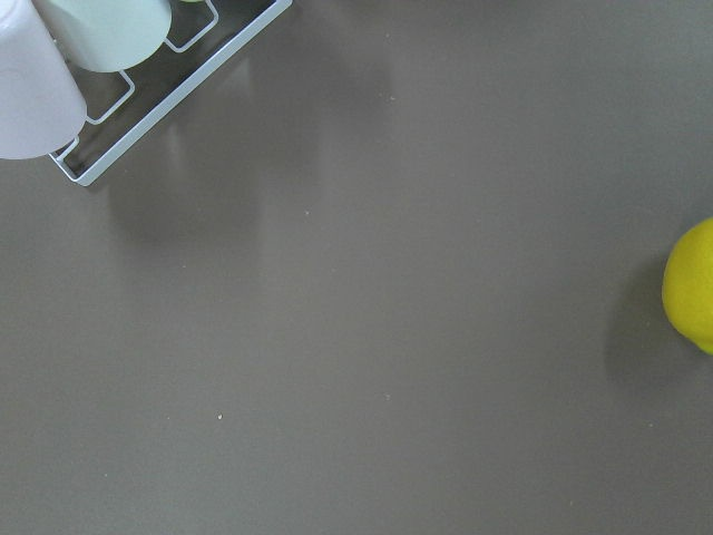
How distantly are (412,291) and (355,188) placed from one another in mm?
88

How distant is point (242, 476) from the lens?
1.222 feet

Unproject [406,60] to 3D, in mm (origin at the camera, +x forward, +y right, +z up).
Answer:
(401, 38, 163)

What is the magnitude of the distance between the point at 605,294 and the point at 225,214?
28.5 centimetres

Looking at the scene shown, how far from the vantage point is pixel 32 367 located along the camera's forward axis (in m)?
0.394

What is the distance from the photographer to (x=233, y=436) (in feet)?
1.235

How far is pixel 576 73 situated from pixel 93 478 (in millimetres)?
470

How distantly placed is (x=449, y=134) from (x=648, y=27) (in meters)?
0.172

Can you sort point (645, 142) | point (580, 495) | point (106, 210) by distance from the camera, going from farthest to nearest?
point (106, 210), point (645, 142), point (580, 495)

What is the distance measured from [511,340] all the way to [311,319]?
14.5 centimetres

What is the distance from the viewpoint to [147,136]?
0.410m

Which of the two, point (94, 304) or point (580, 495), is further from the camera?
point (94, 304)

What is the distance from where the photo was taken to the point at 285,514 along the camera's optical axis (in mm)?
367

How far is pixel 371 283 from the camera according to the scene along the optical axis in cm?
38.2

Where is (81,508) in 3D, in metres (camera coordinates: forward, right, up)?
(0.378, -0.202, -0.175)

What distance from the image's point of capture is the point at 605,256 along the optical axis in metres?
0.372

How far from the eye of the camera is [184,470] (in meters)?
0.376

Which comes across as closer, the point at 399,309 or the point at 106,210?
the point at 399,309

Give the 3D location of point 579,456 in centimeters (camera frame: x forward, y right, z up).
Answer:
(35.7, 15.4, -12.8)

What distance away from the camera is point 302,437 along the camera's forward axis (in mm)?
373

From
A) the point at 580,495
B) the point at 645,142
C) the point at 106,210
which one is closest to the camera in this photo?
the point at 580,495

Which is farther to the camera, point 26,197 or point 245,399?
point 26,197

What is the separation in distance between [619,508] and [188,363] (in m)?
0.320
